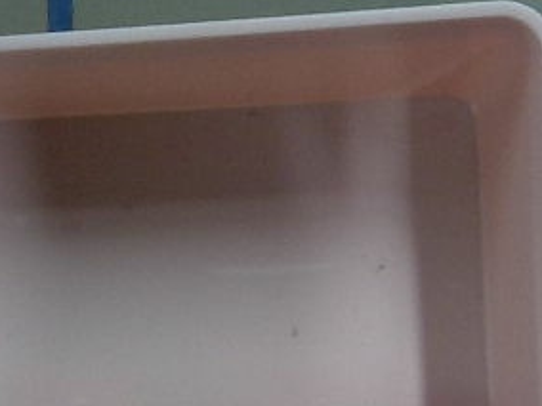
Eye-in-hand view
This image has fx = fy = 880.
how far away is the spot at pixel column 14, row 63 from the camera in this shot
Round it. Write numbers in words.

twenty-five centimetres

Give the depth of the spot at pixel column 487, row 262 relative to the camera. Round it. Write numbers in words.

thirty-two centimetres

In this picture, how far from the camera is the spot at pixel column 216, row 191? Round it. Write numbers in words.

thirty-three centimetres

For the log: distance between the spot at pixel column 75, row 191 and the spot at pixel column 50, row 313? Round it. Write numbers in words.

five centimetres

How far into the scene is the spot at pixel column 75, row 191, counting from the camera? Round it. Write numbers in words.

thirty-four centimetres

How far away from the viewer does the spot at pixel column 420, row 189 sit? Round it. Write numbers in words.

thirty-two centimetres

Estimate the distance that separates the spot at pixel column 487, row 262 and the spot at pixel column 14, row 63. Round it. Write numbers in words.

eighteen centimetres

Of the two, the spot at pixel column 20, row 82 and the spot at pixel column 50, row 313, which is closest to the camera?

the spot at pixel column 20, row 82

